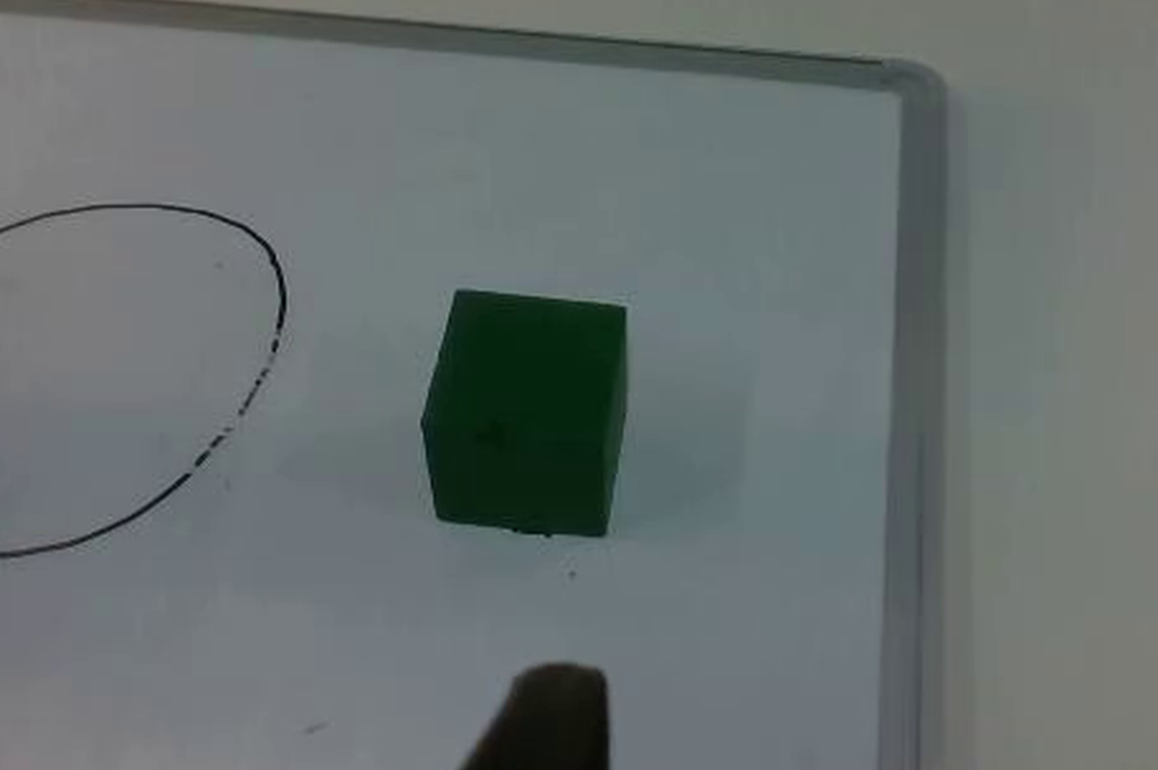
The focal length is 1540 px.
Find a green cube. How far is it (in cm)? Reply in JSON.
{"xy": [530, 386], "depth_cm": 41.8}
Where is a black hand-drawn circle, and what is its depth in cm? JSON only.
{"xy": [97, 208], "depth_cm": 53.0}
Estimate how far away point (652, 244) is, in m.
0.521
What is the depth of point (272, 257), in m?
0.516
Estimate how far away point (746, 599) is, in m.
0.431
